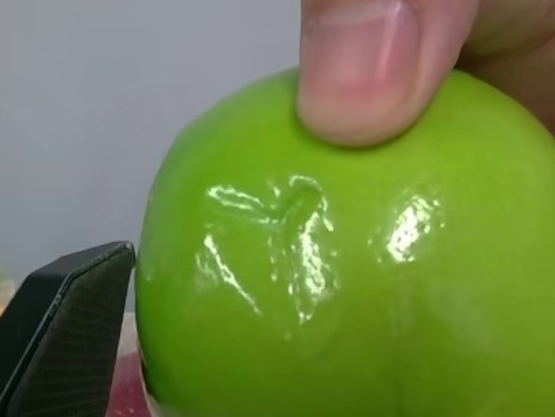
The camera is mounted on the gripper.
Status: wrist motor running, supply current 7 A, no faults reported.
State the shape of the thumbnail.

The thumbnail is roughly rectangular with rounded corners.

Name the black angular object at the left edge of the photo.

Probably a gripper finger

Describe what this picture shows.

A person's hand holds a shiny, rounded green object close to the camera, with a dark angular piece at the left and a plain grey background.

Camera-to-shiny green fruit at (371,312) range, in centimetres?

6.5 cm.

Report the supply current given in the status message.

7 A

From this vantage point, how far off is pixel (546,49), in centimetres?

9.0 cm.

